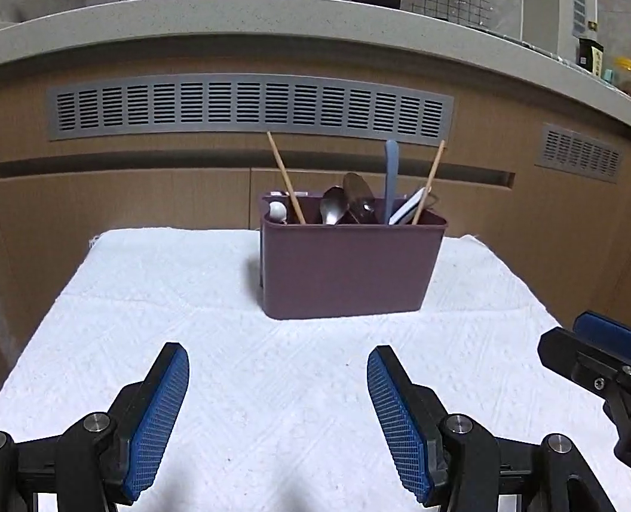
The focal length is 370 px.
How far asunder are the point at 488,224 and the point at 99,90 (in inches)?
25.50

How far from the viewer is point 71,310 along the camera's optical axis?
1.072 feet

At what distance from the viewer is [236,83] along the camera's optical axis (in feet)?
1.417

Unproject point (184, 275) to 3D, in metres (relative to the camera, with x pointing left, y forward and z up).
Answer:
(0.153, 0.415, -0.023)

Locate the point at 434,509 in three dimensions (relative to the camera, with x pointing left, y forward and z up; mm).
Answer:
(-86, 197, -170)

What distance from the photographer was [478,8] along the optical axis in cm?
89.5

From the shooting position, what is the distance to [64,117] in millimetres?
402

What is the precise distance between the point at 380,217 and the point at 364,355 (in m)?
0.156

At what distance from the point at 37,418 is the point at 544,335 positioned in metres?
0.339

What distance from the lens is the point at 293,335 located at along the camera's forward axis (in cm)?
34.8

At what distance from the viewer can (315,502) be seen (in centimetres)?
20.0

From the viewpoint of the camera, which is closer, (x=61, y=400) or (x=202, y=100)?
(x=61, y=400)

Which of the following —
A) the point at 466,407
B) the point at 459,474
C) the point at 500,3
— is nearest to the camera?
the point at 459,474

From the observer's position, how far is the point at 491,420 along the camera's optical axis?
26.8 cm

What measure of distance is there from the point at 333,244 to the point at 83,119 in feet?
1.267

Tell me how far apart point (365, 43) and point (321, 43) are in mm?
60

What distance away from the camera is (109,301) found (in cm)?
35.1

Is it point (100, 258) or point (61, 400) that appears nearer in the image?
point (61, 400)

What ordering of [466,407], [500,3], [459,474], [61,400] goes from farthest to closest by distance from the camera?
[500,3]
[466,407]
[61,400]
[459,474]

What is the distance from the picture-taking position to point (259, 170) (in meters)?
0.499

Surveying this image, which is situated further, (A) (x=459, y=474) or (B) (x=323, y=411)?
(B) (x=323, y=411)

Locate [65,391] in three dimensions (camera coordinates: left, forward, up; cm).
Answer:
(20.4, 23.8, -11.5)
